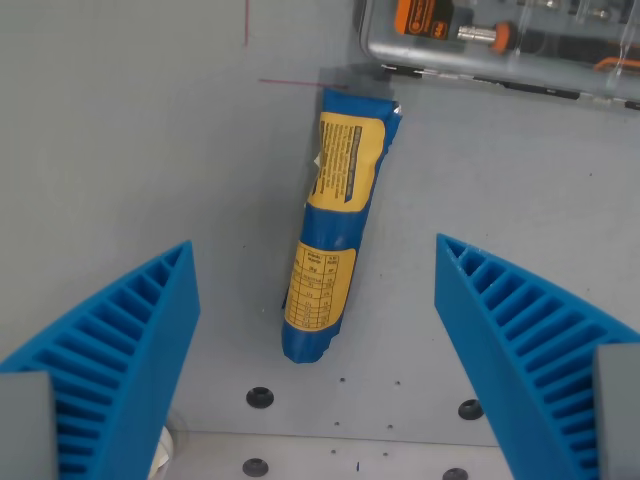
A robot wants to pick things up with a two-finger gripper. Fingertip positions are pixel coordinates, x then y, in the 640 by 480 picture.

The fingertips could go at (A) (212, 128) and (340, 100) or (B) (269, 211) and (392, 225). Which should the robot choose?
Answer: B

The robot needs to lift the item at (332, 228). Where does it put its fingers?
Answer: [[280, 217], [379, 233]]

